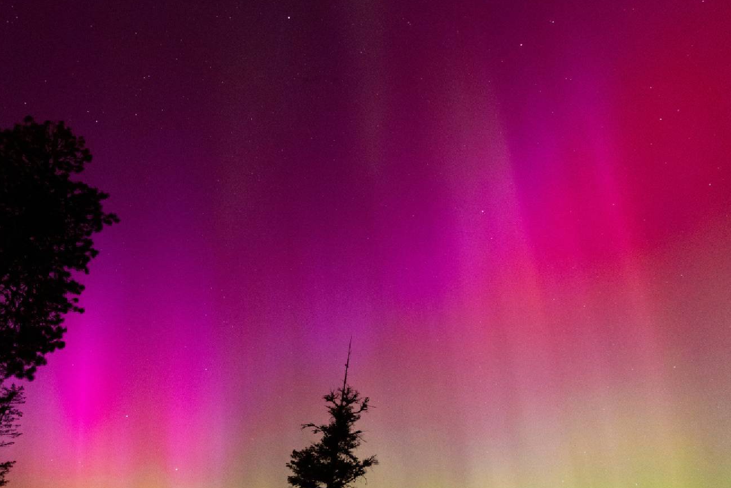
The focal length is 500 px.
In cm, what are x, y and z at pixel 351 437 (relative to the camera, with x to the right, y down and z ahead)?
(-65, 831, 2070)

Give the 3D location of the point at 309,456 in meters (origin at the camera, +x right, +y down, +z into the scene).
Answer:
(-2.39, 8.90, 19.96)

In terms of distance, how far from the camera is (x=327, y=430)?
20.7m

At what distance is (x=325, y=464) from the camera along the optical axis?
19.9 m

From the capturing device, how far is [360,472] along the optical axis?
65.0ft

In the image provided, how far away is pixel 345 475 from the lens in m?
19.6

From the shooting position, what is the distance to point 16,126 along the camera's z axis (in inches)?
593

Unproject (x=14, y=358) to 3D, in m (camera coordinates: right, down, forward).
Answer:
(-11.02, 3.57, 14.55)

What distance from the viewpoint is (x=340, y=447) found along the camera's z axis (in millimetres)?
20406

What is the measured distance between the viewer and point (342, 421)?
2106cm

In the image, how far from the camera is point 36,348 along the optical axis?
14.8 metres

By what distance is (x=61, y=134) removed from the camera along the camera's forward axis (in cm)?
1574
